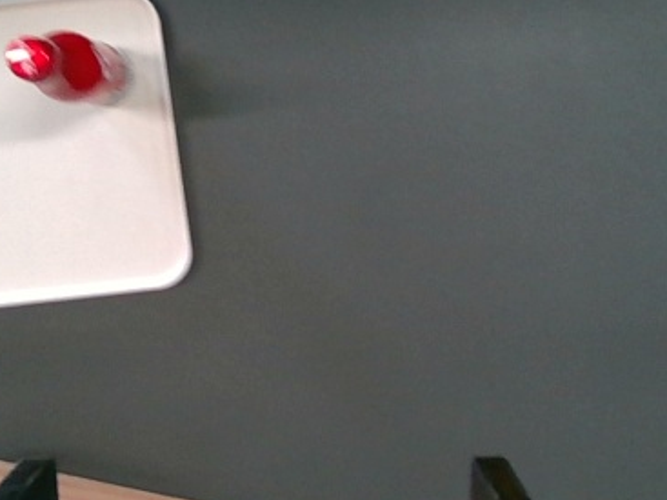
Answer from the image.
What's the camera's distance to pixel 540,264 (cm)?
65.8 centimetres
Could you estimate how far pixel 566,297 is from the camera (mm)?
665 millimetres
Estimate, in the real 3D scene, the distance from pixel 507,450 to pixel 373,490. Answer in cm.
13.5 centimetres
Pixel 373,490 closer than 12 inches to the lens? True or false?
False
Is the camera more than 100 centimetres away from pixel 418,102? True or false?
False
